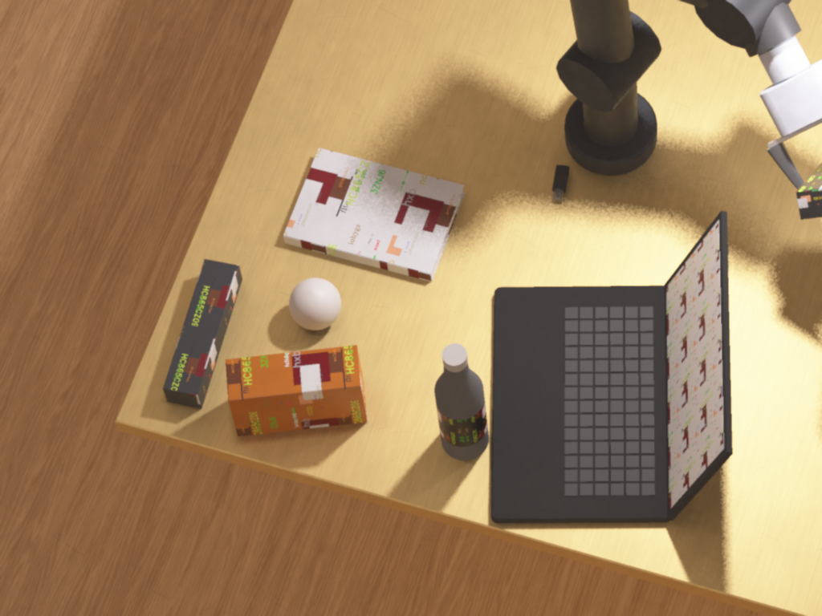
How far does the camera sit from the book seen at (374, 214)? From where the picture was taken, the book seen at (374, 214) is about 4.18 m away.
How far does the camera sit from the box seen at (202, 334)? From where the picture was taken, the box seen at (202, 334) is about 4.09 m away.
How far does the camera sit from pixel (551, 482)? From where the picture was taken, pixel (551, 482) is about 3.99 m away.
